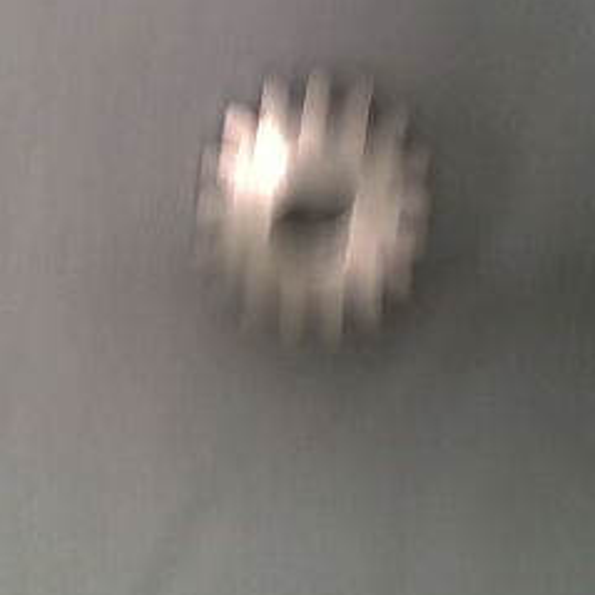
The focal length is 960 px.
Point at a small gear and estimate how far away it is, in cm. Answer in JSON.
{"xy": [314, 187], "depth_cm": 21.0}
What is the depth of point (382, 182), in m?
0.211
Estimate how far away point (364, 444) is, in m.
0.226
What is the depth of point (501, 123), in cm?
21.1
